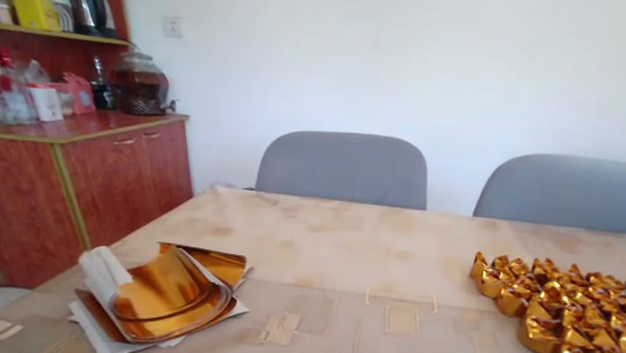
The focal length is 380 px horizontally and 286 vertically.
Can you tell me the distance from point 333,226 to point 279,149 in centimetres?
31.5

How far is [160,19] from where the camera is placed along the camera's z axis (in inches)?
70.92

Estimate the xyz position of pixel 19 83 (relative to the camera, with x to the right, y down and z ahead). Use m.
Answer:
(-0.956, -0.381, 1.426)

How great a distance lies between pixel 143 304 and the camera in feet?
1.191

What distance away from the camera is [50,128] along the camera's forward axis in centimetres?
147.6

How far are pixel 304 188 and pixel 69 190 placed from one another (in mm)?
825

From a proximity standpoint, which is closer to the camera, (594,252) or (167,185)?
(594,252)

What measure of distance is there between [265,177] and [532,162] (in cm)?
58.5

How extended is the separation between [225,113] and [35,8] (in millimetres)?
709

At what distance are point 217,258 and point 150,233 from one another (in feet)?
0.648

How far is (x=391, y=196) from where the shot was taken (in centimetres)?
87.3

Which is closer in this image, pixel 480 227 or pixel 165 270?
pixel 165 270

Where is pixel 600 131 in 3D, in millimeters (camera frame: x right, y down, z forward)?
(1141, -233, 1562)

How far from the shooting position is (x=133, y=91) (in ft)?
5.586

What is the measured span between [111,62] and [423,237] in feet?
5.535

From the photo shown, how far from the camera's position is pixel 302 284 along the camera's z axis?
48.1 centimetres

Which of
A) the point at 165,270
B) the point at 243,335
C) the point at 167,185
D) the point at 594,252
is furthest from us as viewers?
the point at 167,185

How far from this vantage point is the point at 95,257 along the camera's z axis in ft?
1.394

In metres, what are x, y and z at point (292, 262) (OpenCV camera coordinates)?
(-0.031, 0.166, 0.544)

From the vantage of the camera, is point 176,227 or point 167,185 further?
point 167,185

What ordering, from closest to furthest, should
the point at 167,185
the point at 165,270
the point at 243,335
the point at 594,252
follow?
the point at 243,335 → the point at 165,270 → the point at 594,252 → the point at 167,185

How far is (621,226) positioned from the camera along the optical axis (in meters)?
0.764

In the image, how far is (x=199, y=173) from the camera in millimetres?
2013
